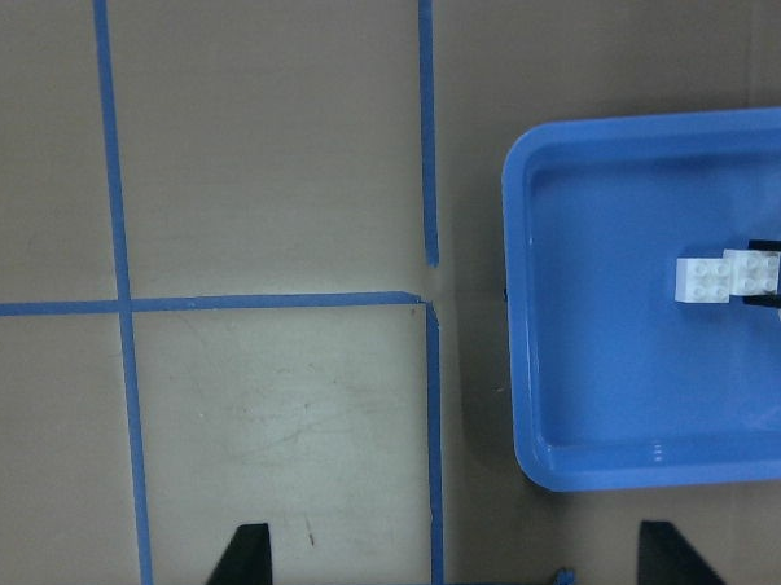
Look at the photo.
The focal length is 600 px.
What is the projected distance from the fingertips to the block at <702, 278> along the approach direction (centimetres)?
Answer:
28.8 cm or so.
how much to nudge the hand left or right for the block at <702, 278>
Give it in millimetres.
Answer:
From here, 198 mm right.
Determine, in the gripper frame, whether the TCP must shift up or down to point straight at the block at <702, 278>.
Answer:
Move up.
